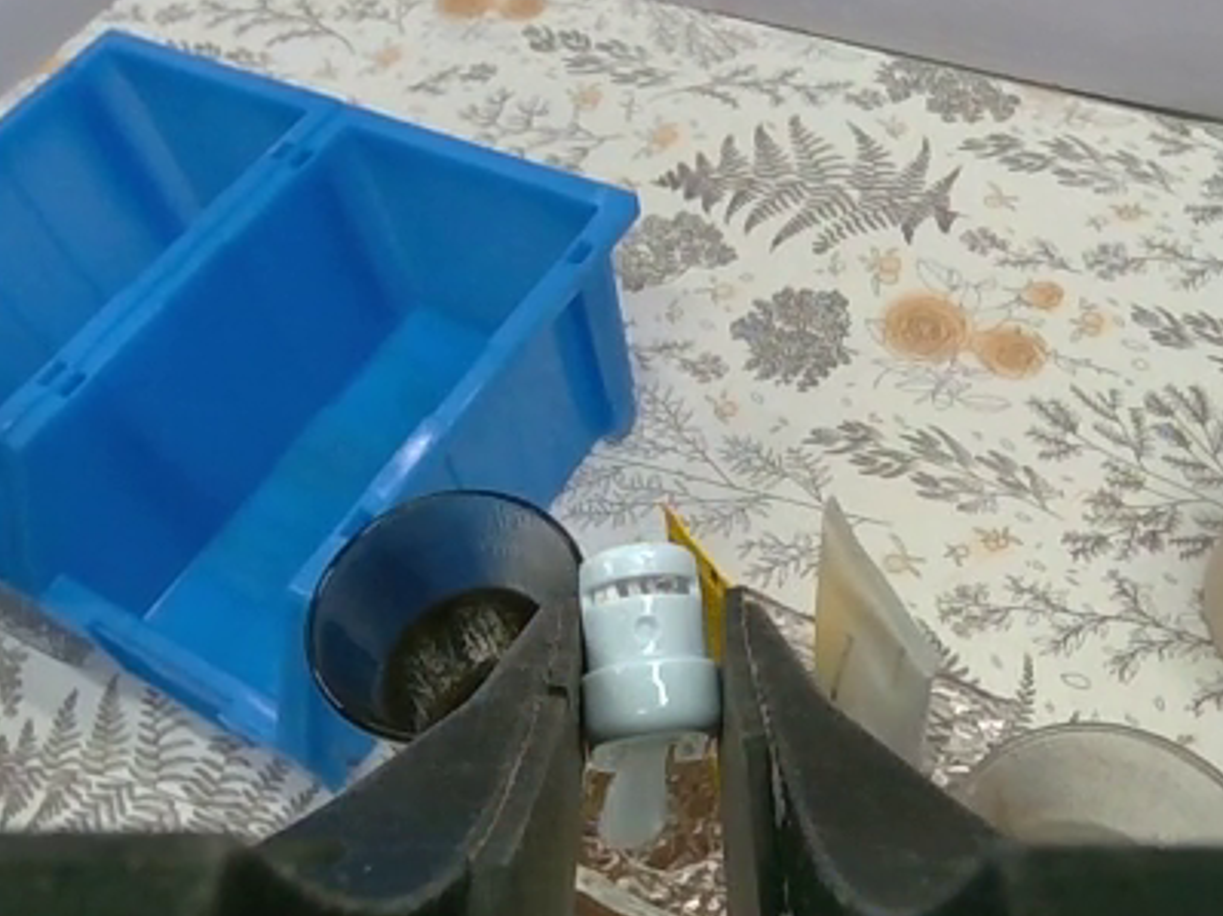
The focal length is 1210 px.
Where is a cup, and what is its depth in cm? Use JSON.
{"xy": [436, 620], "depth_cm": 39.4}
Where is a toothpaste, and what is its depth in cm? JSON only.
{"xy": [651, 654], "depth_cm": 12.8}
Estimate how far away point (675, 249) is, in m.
0.61
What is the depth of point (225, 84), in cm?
54.2
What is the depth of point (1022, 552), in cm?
48.6
